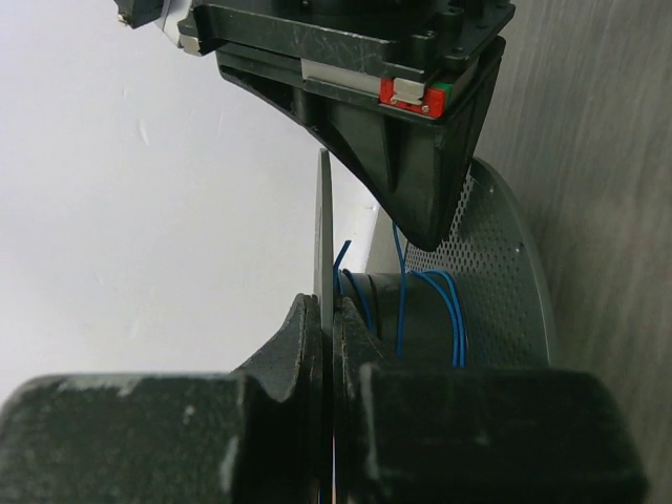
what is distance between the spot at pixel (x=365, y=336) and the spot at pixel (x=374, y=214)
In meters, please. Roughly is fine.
0.31 m.
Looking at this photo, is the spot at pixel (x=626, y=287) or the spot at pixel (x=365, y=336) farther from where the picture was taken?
The spot at pixel (x=626, y=287).
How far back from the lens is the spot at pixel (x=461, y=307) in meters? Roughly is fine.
0.17 m.
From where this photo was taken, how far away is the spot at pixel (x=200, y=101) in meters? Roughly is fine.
0.36 m.
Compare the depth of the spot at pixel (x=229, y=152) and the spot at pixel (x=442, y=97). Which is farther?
The spot at pixel (x=229, y=152).
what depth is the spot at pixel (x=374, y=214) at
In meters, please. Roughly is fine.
0.41 m.
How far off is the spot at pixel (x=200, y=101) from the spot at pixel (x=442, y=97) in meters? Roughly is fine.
0.31 m.
